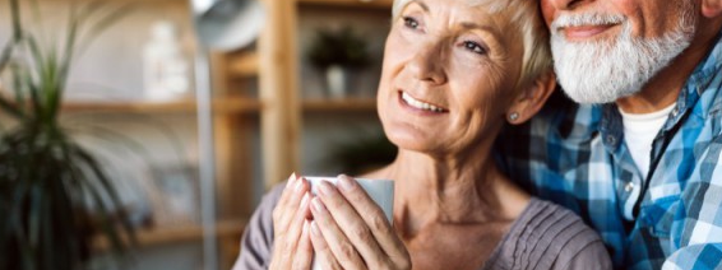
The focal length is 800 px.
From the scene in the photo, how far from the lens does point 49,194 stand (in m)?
2.28

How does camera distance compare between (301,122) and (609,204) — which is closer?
(609,204)

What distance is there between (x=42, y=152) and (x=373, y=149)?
162 centimetres

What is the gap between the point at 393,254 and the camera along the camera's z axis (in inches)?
37.3

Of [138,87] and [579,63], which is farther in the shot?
[138,87]

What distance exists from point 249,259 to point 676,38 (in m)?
0.75

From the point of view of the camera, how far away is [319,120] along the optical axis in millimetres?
3952

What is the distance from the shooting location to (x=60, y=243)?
232 cm

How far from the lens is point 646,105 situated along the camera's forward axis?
1.28 m

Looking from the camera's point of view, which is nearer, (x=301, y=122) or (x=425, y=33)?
(x=425, y=33)

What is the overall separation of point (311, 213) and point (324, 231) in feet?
0.10

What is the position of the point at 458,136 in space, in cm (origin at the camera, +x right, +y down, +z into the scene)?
(15, 0, 123)

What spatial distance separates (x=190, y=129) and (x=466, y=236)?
2.43 metres

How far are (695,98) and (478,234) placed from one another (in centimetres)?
39

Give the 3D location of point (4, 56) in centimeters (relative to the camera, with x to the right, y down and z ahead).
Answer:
(-105, -23, 236)

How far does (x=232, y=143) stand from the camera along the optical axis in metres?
3.64

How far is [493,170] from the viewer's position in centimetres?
136

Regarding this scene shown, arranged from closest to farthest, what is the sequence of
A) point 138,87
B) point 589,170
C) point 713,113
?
point 713,113 → point 589,170 → point 138,87

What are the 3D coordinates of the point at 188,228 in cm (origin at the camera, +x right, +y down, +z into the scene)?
(-72, 39, 331)

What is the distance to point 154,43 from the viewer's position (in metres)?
3.25

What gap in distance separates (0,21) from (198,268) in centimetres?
133

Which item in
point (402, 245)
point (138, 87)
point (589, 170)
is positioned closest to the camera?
point (402, 245)

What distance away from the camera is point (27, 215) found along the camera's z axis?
2304mm
